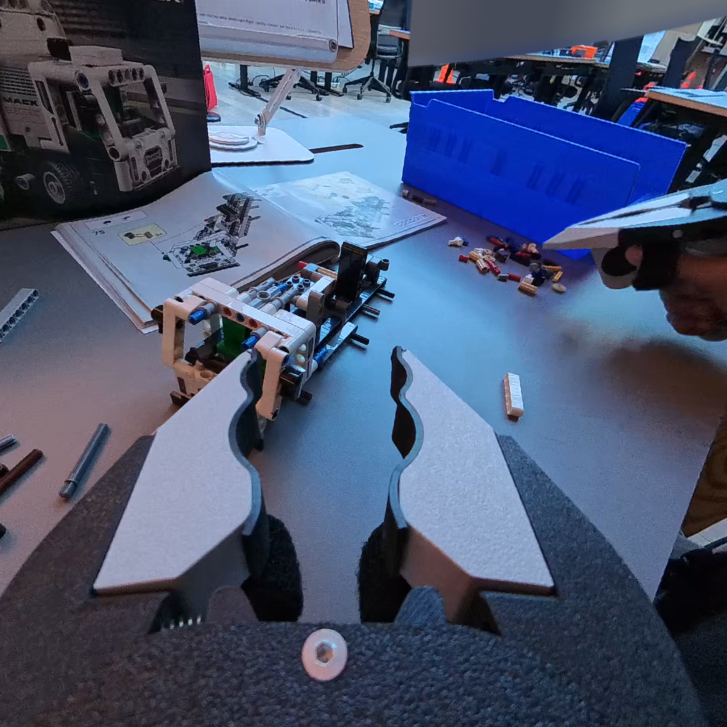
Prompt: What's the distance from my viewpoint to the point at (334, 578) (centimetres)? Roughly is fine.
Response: Maybe 16 centimetres.

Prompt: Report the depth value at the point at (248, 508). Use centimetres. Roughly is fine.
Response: Somewhere near 7 centimetres.

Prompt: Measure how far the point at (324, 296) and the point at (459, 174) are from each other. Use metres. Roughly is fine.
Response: Looks like 0.36 metres.

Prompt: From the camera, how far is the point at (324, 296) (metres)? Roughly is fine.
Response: Depth: 0.25 metres.

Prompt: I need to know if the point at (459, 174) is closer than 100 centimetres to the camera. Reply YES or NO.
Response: YES

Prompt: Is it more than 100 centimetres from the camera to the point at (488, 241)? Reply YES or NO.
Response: NO

